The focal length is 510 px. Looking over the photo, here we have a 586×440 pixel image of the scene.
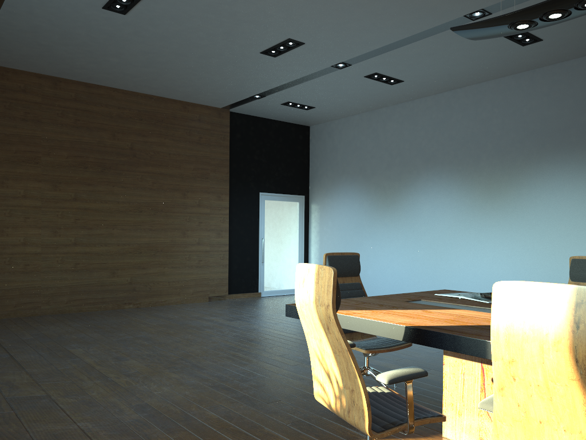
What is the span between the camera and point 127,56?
6.99 m

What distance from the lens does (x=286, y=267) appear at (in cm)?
1096

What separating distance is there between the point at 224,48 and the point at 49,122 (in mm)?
3193

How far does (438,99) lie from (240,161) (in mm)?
3933

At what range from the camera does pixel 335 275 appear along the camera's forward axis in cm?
217

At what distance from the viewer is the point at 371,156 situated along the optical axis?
9.83 m

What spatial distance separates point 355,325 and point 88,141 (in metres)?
6.83

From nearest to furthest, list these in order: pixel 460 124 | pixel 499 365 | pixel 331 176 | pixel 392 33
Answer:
pixel 499 365 → pixel 392 33 → pixel 460 124 → pixel 331 176

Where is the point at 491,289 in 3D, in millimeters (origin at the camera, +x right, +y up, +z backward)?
(3077, -706, -7867)

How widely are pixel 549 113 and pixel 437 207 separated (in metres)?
2.24

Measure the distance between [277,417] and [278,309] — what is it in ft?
17.1

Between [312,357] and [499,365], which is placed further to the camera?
[312,357]

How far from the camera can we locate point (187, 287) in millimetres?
9373

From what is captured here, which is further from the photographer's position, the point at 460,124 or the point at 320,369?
the point at 460,124

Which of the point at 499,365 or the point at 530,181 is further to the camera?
the point at 530,181

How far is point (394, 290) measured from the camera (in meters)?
9.39

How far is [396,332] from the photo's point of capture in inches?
104

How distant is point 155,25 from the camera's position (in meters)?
5.95

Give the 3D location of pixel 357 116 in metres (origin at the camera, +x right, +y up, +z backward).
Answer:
(1.30, 2.53, -10.12)

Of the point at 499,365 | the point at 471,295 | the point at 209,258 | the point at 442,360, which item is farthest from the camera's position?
the point at 209,258

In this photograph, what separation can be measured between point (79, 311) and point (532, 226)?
7.09m

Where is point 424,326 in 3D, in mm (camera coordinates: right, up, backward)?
(670, -425, -2586)

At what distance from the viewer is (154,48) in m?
6.70
